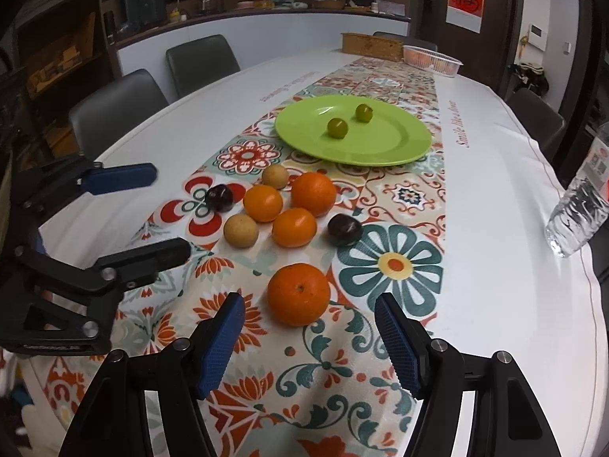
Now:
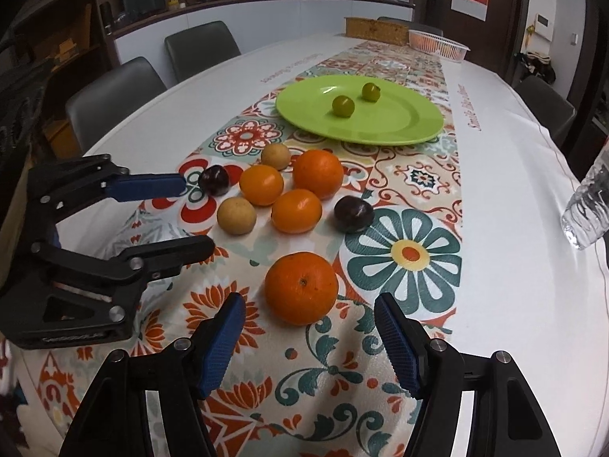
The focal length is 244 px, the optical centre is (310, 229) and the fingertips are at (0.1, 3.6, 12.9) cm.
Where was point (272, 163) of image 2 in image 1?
[272, 183]
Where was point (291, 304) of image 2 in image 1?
[290, 309]
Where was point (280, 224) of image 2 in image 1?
[279, 239]
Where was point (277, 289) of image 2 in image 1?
[277, 295]
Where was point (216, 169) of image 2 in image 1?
[221, 188]
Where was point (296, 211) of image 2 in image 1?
[293, 227]
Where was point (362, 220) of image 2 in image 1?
[352, 236]
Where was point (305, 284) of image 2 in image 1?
[302, 290]
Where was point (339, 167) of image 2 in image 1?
[333, 188]
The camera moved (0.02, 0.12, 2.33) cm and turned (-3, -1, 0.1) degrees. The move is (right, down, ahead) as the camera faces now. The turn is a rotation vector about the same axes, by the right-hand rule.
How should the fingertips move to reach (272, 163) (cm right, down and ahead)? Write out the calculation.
Same point in image 1: (272, 183)
Lens distortion: small
Corrected for the turn = (272, 183) rotated by (3, 1, -0.1) degrees = (276, 170)
Shift in y = 170 - 163 = 7 px, too small to triangulate
Depth by eye ≈ 20.9 cm
Right of the camera ≈ -3.4 cm
Down from the camera ≈ -5.9 cm
Offset = (right, down, depth) - fingertips = (-3.4, -5.9, 20.9) - (0.1, 3.6, 12.9) = (-3.5, -9.5, 8.0) cm
If I closed now, would that point be between the fingertips? no
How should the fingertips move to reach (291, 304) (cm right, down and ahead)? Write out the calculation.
Same point in image 1: (290, 309)
Lens distortion: small
Corrected for the turn = (290, 309) rotated by (3, 1, -0.1) degrees = (295, 295)
Shift in y = 295 - 304 = -9 px, too small to triangulate
Depth by eye ≈ 11.8 cm
Right of the camera ≈ -0.9 cm
Down from the camera ≈ 3.8 cm
Offset = (right, down, depth) - fingertips = (-0.9, 3.8, 11.8) - (0.1, 3.6, 12.9) = (-1.0, 0.2, -1.1) cm
If I closed now, would that point be between the fingertips? yes
